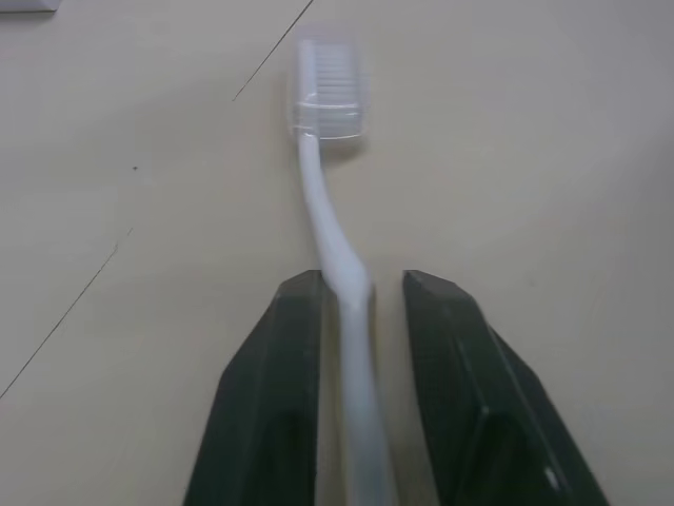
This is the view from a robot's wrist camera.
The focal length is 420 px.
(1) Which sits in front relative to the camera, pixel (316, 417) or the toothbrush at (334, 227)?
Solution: pixel (316, 417)
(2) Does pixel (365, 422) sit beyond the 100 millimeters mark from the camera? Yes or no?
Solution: no
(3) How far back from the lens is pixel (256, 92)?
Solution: around 140 millimeters
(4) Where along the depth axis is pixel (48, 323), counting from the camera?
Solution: around 113 millimeters
